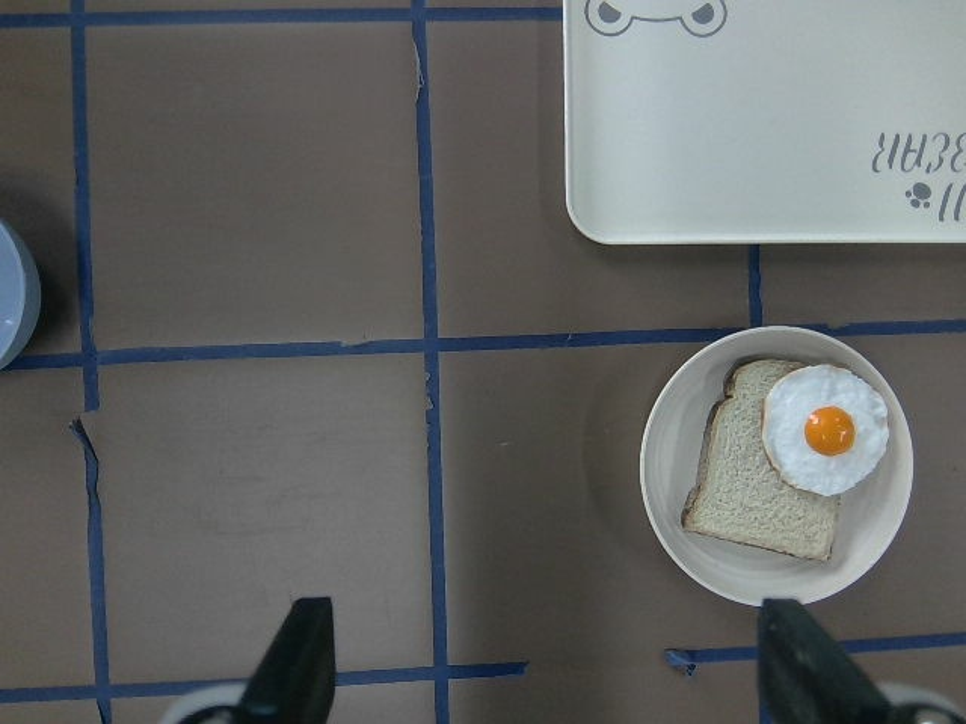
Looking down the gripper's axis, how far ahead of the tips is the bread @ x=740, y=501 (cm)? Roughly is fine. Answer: 33 cm
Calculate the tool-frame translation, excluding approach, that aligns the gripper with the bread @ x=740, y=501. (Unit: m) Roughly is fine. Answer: right: 0.16 m, down: 0.08 m
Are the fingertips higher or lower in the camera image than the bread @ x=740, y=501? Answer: lower
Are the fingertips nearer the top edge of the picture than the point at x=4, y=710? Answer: yes
